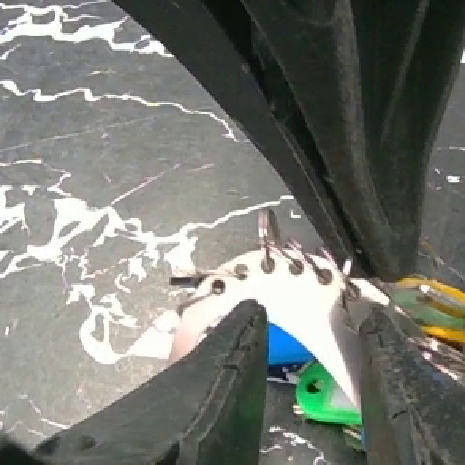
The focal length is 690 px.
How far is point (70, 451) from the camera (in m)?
0.070
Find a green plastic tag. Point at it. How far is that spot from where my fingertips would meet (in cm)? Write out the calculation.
Where the fingertips would meet: pixel (310, 316), depth ~ 14.9 cm
Green plastic tag: pixel (321, 400), depth ~ 20.2 cm
Ahead = object depth - fingertip depth = 20.2 - 14.9 = 5.3 cm
Right of the fingertips ~ 0.3 cm
Down from the fingertips ~ 3.1 cm
Total distance = sqrt(ahead**2 + right**2 + down**2) = sqrt(5.3**2 + 0.3**2 + 3.1**2) = 6.1 cm
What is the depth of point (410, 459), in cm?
7.1
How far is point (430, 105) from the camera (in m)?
0.153
